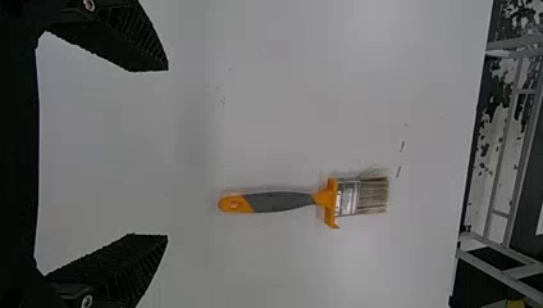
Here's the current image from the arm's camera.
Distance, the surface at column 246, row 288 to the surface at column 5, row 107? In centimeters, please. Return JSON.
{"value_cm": 32.4}

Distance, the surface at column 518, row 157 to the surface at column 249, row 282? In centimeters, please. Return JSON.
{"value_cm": 201.3}

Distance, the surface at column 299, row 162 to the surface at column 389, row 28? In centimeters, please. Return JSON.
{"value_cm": 20.0}

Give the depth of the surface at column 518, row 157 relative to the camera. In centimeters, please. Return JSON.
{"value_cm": 166.2}

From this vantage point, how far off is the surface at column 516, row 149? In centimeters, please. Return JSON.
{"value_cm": 164.2}

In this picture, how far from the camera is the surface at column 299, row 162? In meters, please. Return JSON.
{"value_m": 0.336}

